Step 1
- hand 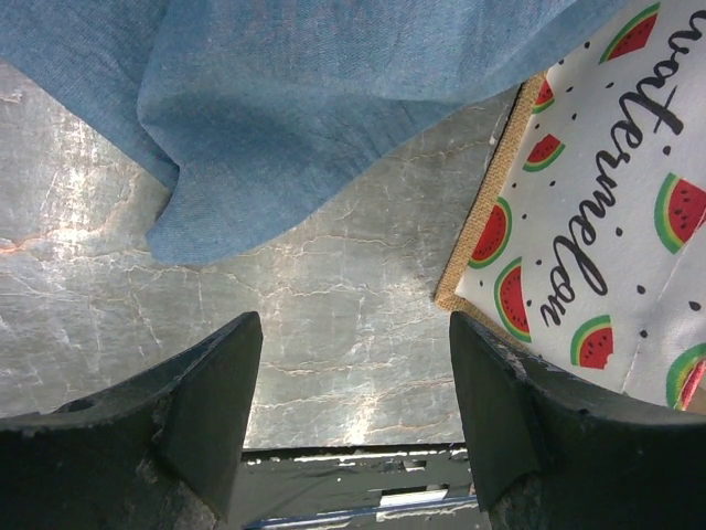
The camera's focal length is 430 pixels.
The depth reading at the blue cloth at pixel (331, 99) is 21.7 centimeters.
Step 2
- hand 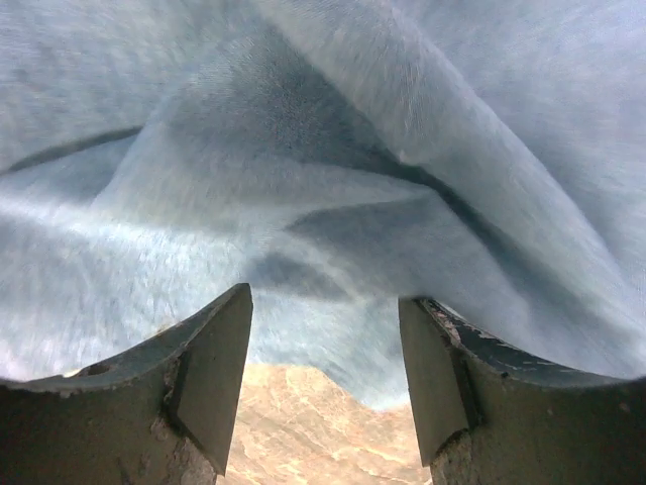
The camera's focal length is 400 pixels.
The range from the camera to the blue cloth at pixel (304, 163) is 14.3 centimeters.
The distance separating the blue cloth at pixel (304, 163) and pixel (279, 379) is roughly 14.1 centimeters.
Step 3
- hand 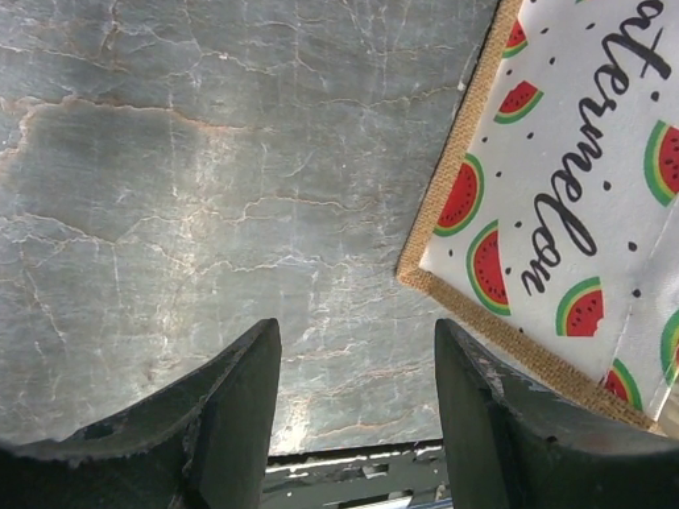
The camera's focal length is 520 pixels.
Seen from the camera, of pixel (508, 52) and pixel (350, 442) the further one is pixel (350, 442).
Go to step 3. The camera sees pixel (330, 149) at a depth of 25.0 centimeters.
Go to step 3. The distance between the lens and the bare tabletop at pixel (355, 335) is 30.6 centimeters.
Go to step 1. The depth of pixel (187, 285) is 22.9 centimeters.
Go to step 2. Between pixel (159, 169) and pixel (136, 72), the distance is 3.3 centimeters.
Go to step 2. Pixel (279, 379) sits 23.0 centimeters from the camera.
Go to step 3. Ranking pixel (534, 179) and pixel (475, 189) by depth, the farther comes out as pixel (475, 189).
